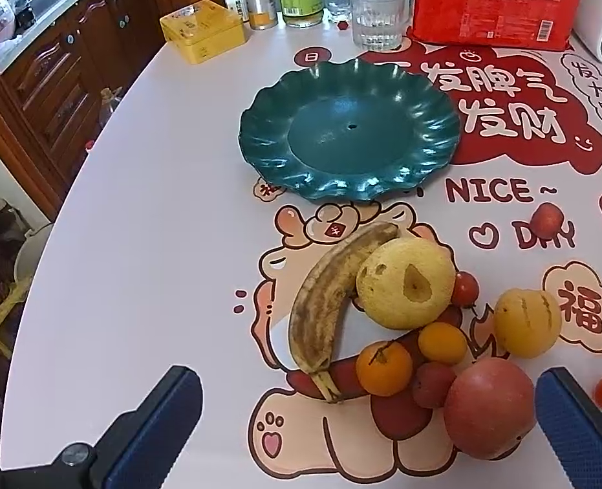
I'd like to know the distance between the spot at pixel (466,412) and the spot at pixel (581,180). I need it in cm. Roughly 31.7 centimetres.
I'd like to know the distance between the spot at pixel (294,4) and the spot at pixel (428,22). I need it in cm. Roughly 22.3 centimetres.
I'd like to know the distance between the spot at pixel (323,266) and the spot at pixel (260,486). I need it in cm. Roughly 17.4 centimetres.
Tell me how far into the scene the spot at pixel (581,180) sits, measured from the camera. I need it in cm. Roughly 36.2 centimetres.
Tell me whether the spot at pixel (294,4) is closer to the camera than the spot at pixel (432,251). No.
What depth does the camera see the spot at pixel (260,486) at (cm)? Roughly 25.0 centimetres.
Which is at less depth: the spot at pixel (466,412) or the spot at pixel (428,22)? The spot at pixel (466,412).
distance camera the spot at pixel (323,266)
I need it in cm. Roughly 30.6 centimetres.
